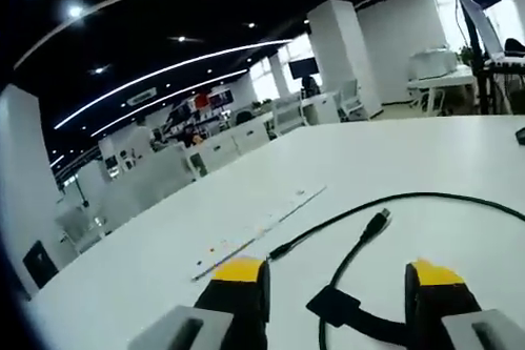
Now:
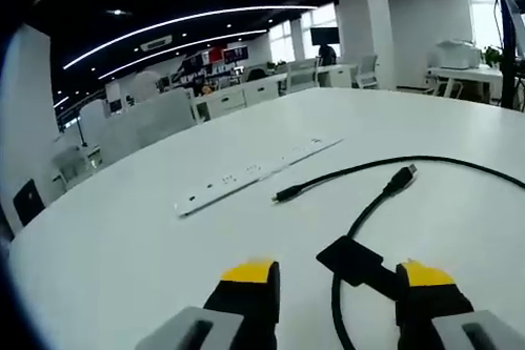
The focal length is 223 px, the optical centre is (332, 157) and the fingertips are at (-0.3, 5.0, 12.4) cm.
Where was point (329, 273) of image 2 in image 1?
[316, 319]
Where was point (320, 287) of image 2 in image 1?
[308, 332]
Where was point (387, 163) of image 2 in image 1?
[364, 208]
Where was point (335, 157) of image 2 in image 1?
[318, 208]
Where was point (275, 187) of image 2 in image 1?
[268, 246]
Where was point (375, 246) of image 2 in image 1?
[353, 292]
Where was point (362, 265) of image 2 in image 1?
[343, 309]
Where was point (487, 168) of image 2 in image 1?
[463, 194]
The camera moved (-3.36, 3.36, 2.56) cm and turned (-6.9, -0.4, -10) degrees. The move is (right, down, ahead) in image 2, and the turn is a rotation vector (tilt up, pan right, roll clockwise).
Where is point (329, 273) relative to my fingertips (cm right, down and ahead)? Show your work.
Match in image 1: (316, 319)
Lens distortion: too large to triangulate
Depth by eye ≈ 15.3 cm
Right of the camera ≈ -0.2 cm
Down from the camera ≈ 8.9 cm
From the fingertips = (right, down, depth) - fingertips = (-0.2, 8.9, 15.3) - (-0.3, 5.0, 12.4) = (0.1, 3.9, 2.9) cm
Would the fingertips close on that exact spot? no
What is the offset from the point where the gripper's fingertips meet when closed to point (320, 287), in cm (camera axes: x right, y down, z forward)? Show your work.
Match in image 1: (308, 332)
Lens distortion: too large to triangulate
Depth by eye ≈ 14.2 cm
Right of the camera ≈ -0.9 cm
Down from the camera ≈ 9.5 cm
From the fingertips = (right, down, depth) - fingertips = (-0.9, 9.5, 14.2) - (-0.3, 5.0, 12.4) = (-0.6, 4.5, 1.8) cm
Would the fingertips close on that exact spot? no
